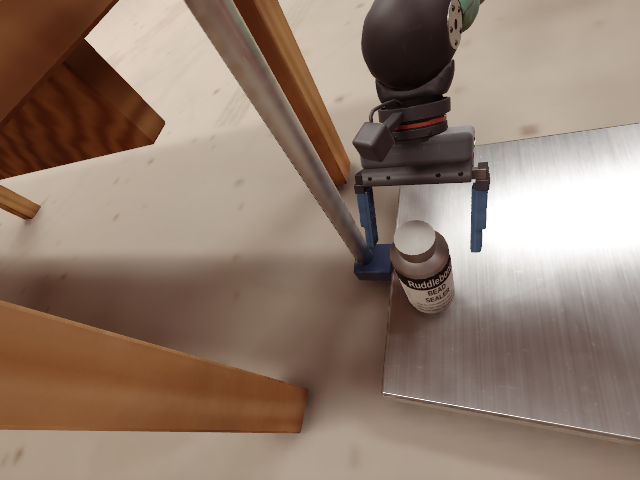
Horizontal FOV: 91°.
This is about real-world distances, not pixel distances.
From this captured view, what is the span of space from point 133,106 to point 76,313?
2.832 feet

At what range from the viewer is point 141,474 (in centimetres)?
60.2

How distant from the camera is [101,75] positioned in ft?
1.04

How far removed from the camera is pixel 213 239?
85.9 cm

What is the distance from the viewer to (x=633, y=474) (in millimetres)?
366

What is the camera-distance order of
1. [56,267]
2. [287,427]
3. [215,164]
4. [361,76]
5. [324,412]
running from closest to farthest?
[287,427] → [324,412] → [361,76] → [215,164] → [56,267]

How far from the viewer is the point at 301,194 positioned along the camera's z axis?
32.00 inches

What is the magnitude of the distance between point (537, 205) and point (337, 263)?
1.197ft

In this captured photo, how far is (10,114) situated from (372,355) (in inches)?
20.86

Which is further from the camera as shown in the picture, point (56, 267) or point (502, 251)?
point (56, 267)

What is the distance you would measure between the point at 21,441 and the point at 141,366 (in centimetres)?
84.4

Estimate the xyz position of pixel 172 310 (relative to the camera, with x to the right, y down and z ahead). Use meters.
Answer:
(-0.370, 0.177, 0.786)

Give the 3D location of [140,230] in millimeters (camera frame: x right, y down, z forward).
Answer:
(-585, -31, 1021)

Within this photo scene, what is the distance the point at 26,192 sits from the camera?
62.93 inches

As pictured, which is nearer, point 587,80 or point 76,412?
point 76,412

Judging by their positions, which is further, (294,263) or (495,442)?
(294,263)

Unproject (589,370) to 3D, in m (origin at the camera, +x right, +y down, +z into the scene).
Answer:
(0.314, 0.152, 0.365)

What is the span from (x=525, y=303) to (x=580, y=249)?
0.11 metres

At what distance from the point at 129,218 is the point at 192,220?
1.028ft

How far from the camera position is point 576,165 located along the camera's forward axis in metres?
0.49

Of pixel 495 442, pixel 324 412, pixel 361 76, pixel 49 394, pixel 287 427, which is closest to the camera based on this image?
pixel 49 394

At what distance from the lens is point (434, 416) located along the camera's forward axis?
0.47 meters

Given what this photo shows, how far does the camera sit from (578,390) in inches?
14.18
